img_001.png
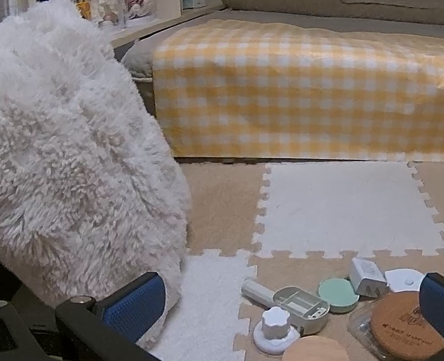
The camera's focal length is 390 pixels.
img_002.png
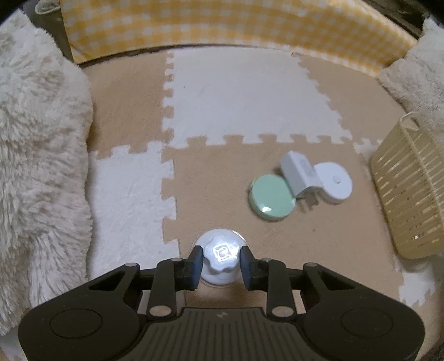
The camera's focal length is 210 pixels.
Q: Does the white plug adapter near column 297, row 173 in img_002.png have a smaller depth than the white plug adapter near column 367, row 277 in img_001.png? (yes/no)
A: Yes
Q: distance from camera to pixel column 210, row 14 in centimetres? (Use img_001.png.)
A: 139.6 cm
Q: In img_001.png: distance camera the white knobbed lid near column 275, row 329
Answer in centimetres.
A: 36.8 cm
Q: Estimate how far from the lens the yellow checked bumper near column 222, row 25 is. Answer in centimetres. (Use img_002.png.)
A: 30.9 cm
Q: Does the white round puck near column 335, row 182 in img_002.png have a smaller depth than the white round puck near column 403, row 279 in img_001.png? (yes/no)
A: Yes
